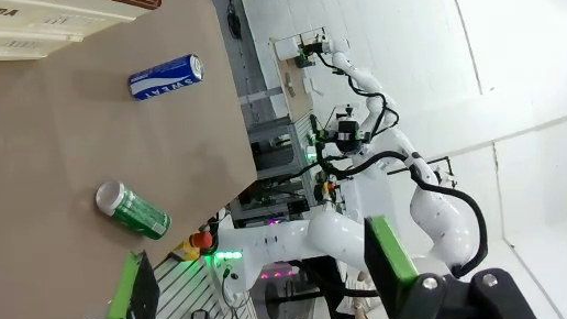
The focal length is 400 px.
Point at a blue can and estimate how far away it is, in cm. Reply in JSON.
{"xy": [166, 77], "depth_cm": 69.7}
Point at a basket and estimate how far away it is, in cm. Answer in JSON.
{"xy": [1, 3], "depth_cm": 28.7}
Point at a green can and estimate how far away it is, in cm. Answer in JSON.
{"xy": [132, 210], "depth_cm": 57.1}
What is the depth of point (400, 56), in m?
4.039
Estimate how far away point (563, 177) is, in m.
3.538
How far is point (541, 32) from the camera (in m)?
3.424
